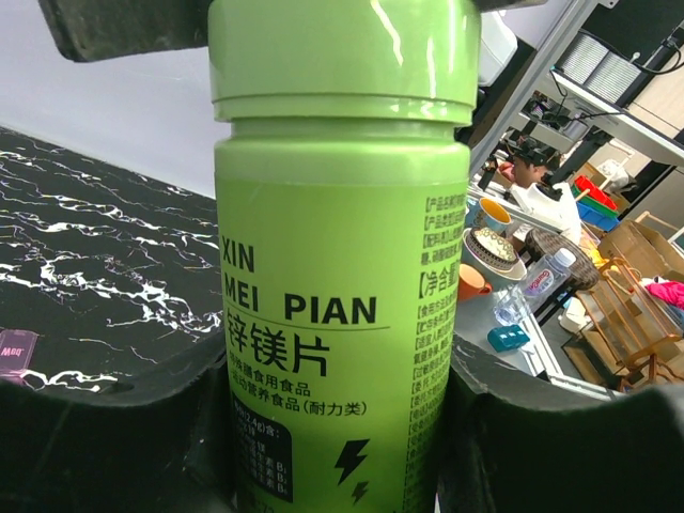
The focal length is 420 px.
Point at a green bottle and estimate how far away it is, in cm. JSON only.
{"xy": [345, 95], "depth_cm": 6.3}
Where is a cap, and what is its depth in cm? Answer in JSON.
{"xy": [398, 59], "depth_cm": 6.3}
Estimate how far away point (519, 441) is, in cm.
5.9
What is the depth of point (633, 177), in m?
4.079
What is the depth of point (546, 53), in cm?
65.4
